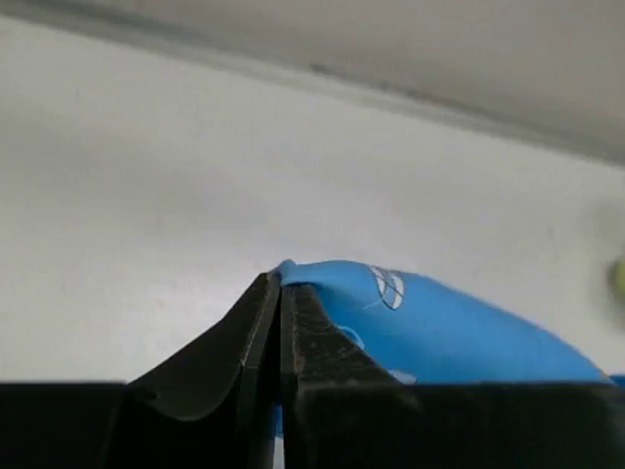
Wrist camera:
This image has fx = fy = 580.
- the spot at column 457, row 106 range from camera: 0.703m.
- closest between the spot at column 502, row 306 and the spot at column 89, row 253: The spot at column 89, row 253.
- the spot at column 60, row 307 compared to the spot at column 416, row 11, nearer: The spot at column 60, row 307.
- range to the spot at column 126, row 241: 0.485m.
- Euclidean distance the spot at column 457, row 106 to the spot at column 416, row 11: 0.171m.
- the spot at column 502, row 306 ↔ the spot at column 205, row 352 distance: 0.578m.
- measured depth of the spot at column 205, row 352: 0.092m.
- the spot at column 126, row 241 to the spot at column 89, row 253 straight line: 0.031m.
